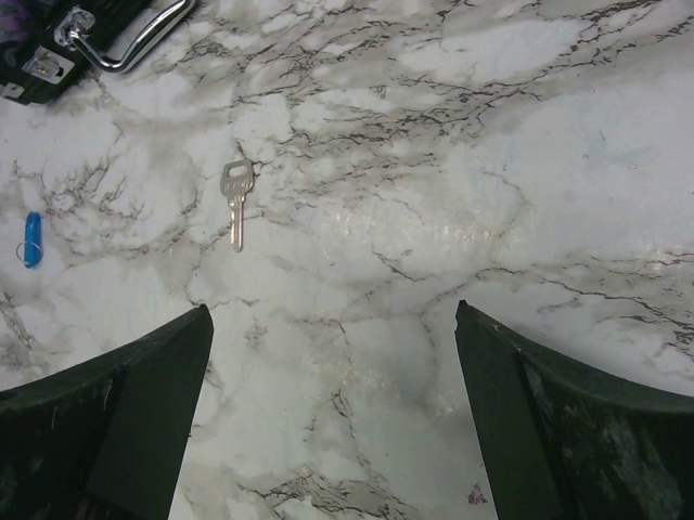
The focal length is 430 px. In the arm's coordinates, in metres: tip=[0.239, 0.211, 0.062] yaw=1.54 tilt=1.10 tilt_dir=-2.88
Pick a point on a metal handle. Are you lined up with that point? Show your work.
Metal handle: pixel (71, 35)
Going straight down, the gripper lands at: (391, 320)
Gap right in the image ≈ -0.218 m
Gap up in the image ≈ 0.199 m
Image right, in the arm's axes = (cos(yaw), sin(yaw)) = (cos(1.54), sin(1.54)) = (0.031, 1.000)
Image up, in the arm's axes = (-sin(yaw), cos(yaw)) = (-1.000, 0.031)
Move = gap right × image right + gap up × image up = -0.218 × (0.031, 1.000) + 0.199 × (-1.000, 0.031) = (-0.206, -0.212) m
Target = tip + move = (0.239, 0.211) + (-0.206, -0.212) = (0.033, -0.001) m
Distance to move = √((-0.206)² + (-0.212)²) = 0.296 m
Lined up (within 0.02 m)? 0.296 ≥ 0.02, so no
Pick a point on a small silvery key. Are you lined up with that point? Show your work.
Small silvery key: pixel (236, 184)
Going straight down, the gripper lands at: (391, 320)
Gap right in the image ≈ -0.094 m
Gap up in the image ≈ 0.080 m
Image right, in the arm's axes = (cos(yaw), sin(yaw)) = (cos(1.54), sin(1.54)) = (0.031, 1.000)
Image up, in the arm's axes = (-sin(yaw), cos(yaw)) = (-1.000, 0.031)
Move = gap right × image right + gap up × image up = -0.094 × (0.031, 1.000) + 0.080 × (-1.000, 0.031) = (-0.083, -0.092) m
Target = tip + move = (0.239, 0.211) + (-0.083, -0.092) = (0.156, 0.119) m
Distance to move = √((-0.083)² + (-0.092)²) = 0.124 m
Lined up (within 0.02 m)? 0.124 ≥ 0.02, so no
